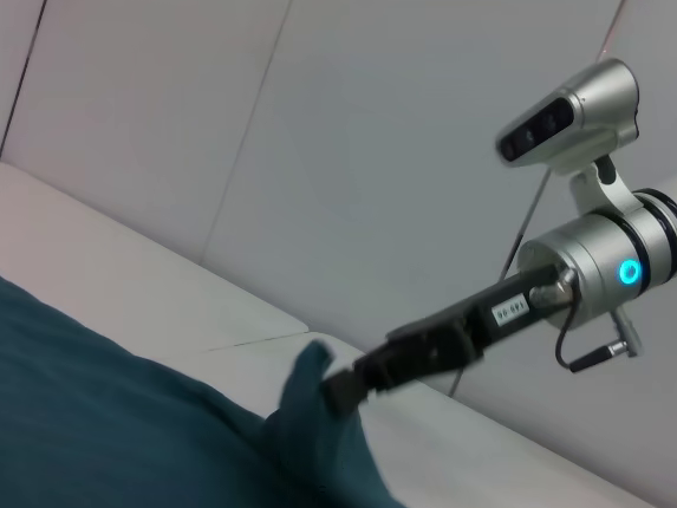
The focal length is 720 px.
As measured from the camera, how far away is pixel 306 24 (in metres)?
0.927

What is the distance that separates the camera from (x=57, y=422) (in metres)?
0.457

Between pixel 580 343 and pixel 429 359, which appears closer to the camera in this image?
pixel 429 359

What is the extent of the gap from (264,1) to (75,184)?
39.1 centimetres

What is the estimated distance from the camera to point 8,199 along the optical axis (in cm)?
93.2

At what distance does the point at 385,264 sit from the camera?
0.880 m

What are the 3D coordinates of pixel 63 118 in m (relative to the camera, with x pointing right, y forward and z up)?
(-0.409, 1.084, 0.201)

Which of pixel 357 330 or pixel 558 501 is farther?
pixel 357 330

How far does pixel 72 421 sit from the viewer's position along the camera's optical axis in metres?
0.465

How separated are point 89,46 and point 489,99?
597mm

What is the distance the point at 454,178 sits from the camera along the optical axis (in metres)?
0.846

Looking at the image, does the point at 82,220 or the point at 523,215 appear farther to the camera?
the point at 82,220

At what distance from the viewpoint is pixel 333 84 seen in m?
0.911

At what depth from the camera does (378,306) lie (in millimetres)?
884

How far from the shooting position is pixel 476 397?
0.833 meters

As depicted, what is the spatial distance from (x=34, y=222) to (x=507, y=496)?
0.623m

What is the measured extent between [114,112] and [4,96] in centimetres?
18.5

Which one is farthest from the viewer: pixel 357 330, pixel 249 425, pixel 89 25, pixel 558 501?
pixel 89 25

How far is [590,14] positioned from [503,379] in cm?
41.2

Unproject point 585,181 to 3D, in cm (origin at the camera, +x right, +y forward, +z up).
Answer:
(17.5, 51.4, 5.2)

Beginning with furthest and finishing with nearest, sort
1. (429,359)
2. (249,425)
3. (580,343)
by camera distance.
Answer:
(580,343) → (249,425) → (429,359)

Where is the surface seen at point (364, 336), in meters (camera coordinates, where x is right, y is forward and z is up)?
(0.032, 0.891, -0.102)

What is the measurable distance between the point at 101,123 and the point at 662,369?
2.651 feet
